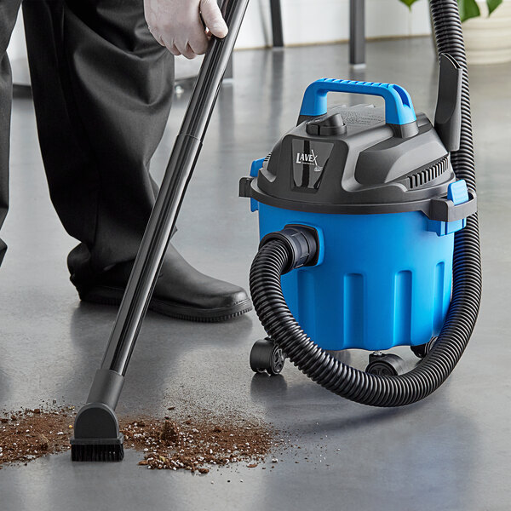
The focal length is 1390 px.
Question: Out of the spot at (233, 331) and the vacuum brush attachment, which one is the farther away? Return JSON.
Answer: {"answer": "spot at (233, 331)"}

Question: Work out how far the spot at (42, 390) is from the camera's viewpoint. Answer in feet. Return JSON.
Answer: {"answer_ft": 6.6}

Question: Can you measure the vacuum brush attachment seen at (100, 422) to the blue carrying handle seen at (384, 90)? Answer in feet. Return JSON.
Answer: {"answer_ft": 1.9}

Question: Check which of the black boot and the blue carrying handle is farther from the camera. Return JSON.
Answer: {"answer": "black boot"}

Question: What's the depth to the blue vacuum canister? Answer in feet. Return JSON.
Answer: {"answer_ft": 6.1}

